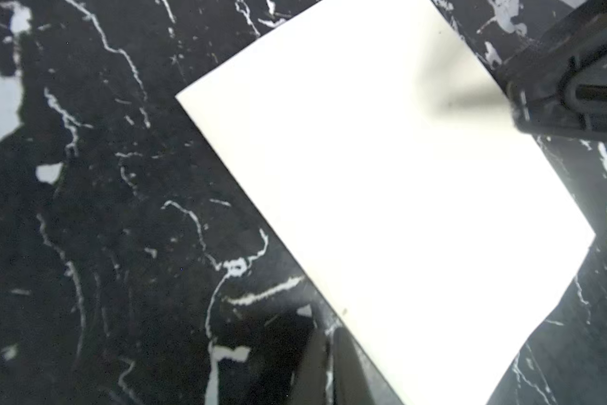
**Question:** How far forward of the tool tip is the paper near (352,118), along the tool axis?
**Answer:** 5.1 cm

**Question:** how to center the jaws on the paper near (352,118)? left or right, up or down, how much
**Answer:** right 0.8 cm; up 4.9 cm

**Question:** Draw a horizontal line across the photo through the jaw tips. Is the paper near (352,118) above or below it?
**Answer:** above

